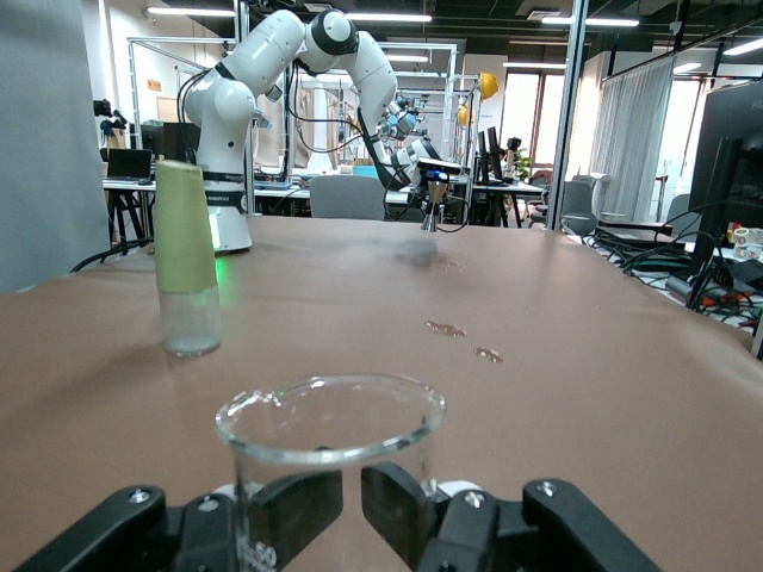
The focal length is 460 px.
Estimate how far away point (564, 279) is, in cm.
104.1
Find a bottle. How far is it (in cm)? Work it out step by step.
Pixel: (186, 277)
Edges: (173, 161), (195, 355)
Size in the image = √((195 - 173)² + (355 - 161)²) = 195 px
Real size ≈ 23.7 cm
Depth = focal length · real size / size in the image = 460 · 23.7 / 195 = 55.9 cm
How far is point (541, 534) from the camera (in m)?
0.098
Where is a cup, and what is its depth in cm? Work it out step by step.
Pixel: (337, 487)
Edges: (236, 473), (428, 473)
Size in the image = 428 - 236 = 192 px
Real size ≈ 4.3 cm
Depth = focal length · real size / size in the image = 460 · 4.3 / 192 = 10.3 cm
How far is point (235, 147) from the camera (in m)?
1.057
